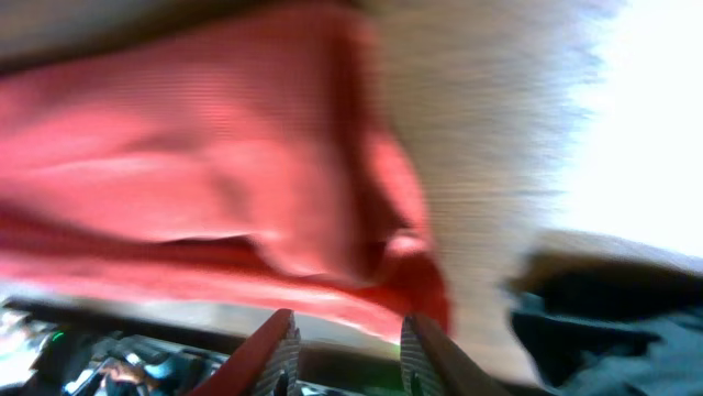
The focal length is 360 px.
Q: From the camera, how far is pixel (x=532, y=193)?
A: 4 in
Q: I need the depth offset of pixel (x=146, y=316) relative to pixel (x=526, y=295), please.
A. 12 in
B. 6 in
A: A.
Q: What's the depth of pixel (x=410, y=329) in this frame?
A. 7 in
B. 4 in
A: B.
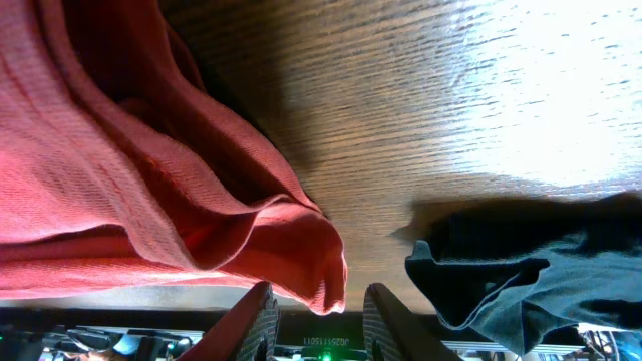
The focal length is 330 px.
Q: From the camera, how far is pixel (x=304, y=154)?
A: 4 in
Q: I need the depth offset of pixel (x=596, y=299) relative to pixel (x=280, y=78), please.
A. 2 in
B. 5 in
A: B.
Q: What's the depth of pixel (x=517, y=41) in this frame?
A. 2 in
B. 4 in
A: A.
